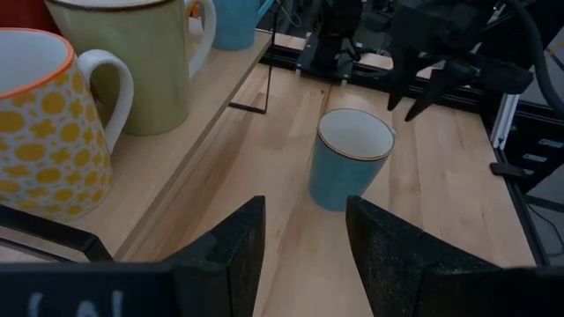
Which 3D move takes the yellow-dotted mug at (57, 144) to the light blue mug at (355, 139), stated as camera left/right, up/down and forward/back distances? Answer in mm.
Right: 213 mm, then up: 17 mm, then forward: 187 mm
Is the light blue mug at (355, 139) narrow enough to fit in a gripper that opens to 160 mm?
Yes
